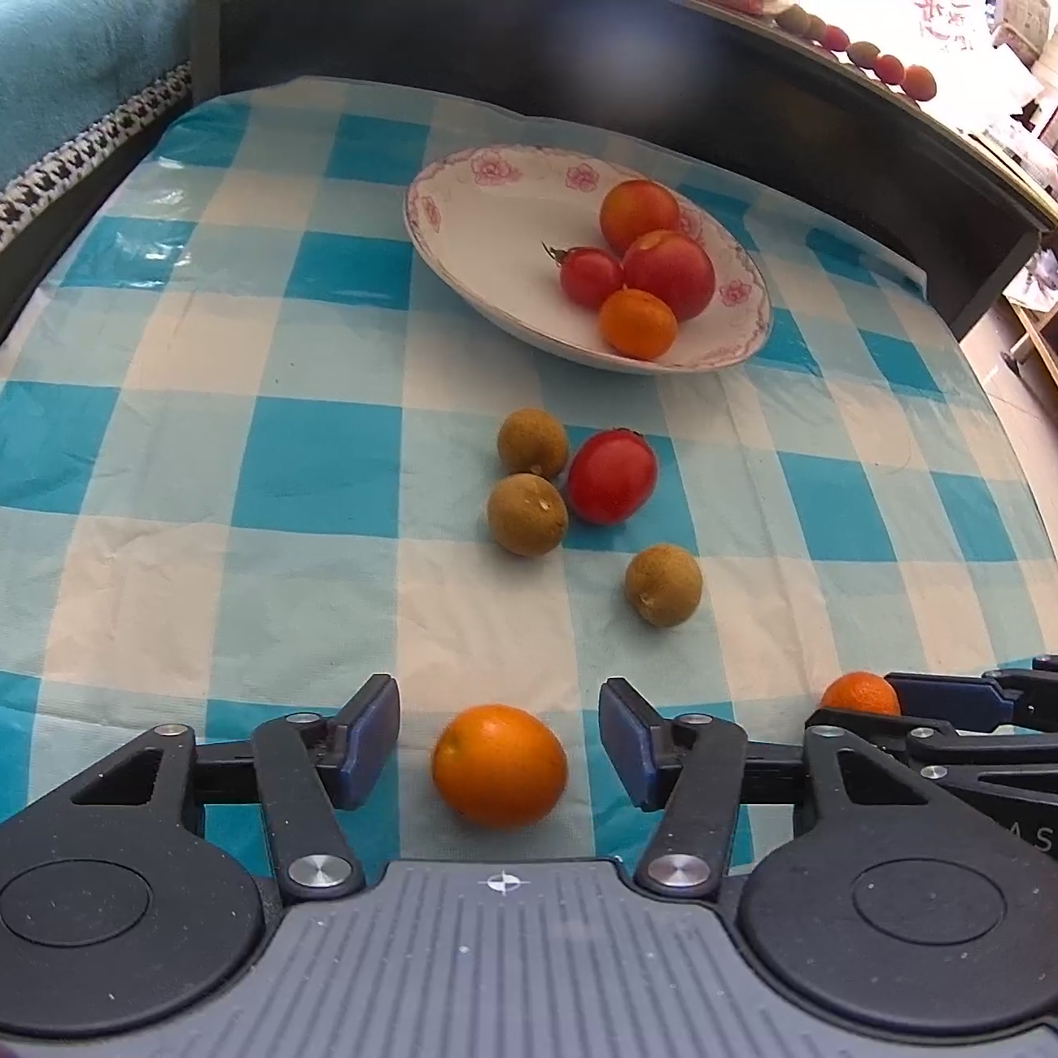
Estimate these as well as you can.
Checking the white floral plate against the red tomato, the one with less depth is the red tomato.
The red tomato measures 0.03 m across.
Seen from the camera, the small orange lies at a depth of 0.24 m.
From the viewpoint of this photo, the dark raised ledge is 0.27 m away.
